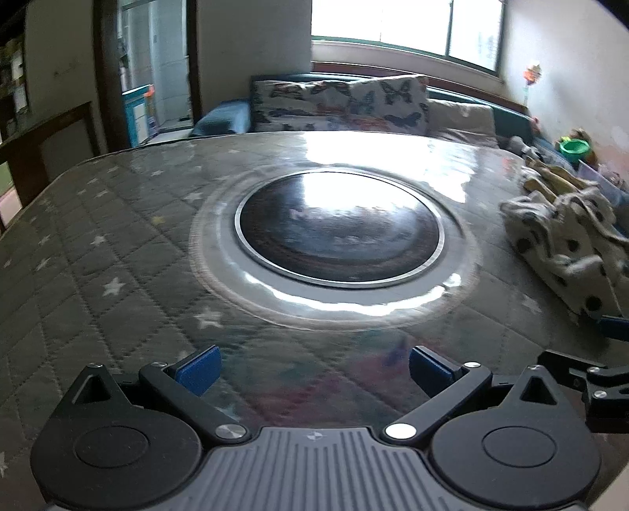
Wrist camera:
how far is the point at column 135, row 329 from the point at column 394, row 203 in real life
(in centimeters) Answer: Somewhere around 29.9 centimeters.
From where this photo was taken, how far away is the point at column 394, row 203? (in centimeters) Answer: That's 33.3 centimeters.
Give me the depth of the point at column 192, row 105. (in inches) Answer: Maybe 65.1 inches.
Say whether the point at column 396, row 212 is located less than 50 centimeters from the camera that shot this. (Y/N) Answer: Y
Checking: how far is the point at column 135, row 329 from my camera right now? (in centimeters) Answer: About 18.1 centimeters from the camera.
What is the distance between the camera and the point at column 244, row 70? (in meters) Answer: I'd say 1.524 meters.
